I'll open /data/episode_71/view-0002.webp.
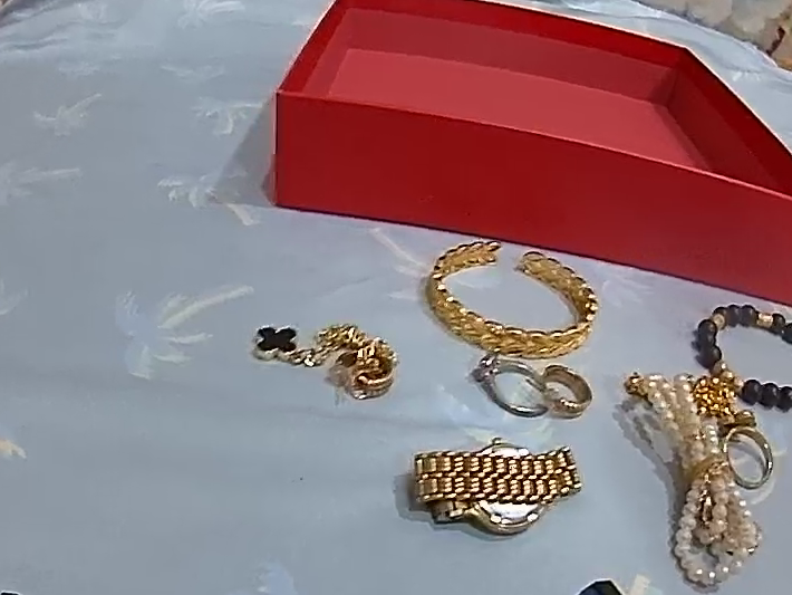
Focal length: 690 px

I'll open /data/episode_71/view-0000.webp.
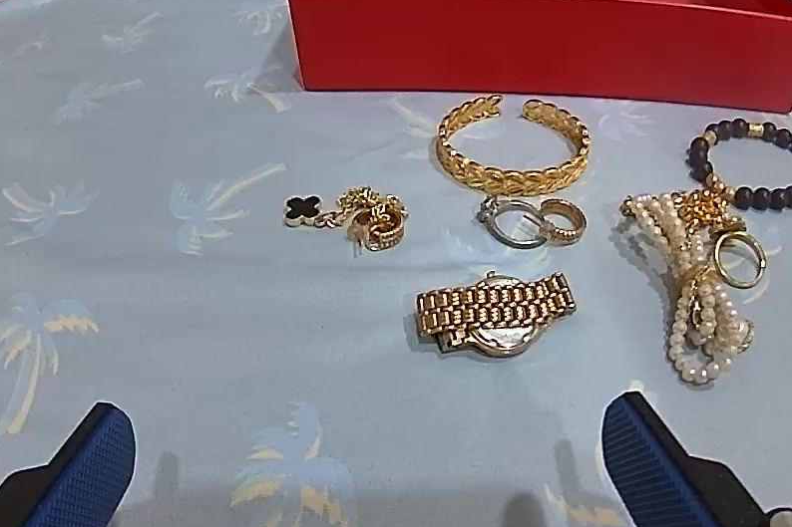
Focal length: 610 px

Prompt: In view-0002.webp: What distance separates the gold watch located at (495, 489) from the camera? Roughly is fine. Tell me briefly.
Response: Roughly 0.16 m from the viewpoint.

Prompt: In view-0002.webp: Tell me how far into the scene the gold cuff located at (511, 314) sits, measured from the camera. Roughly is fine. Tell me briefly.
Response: Around 0.23 m.

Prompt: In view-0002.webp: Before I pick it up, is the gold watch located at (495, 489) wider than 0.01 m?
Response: Yep.

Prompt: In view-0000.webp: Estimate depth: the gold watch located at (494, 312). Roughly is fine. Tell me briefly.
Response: About 0.16 m from the camera.

